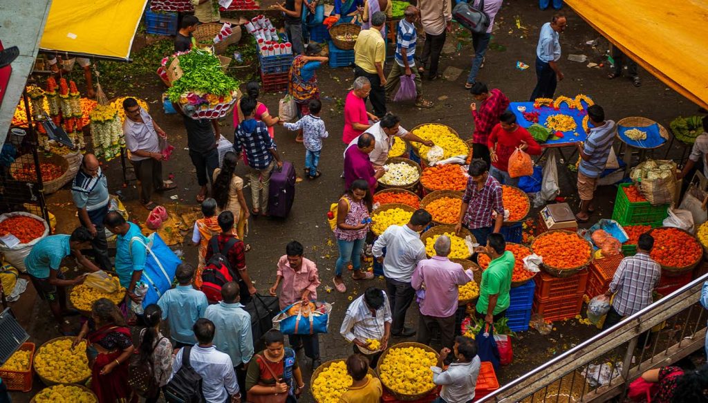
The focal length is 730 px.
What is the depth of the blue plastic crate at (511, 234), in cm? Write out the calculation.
Endpoints: (500, 232), (522, 232)
Actual size ≈ 31.4 cm
Size in the image = 522 - 500 = 22 px
Distance from the camera = focal length · actual size / size in the image = 730 · 31.4 / 22 = 1041.9 cm
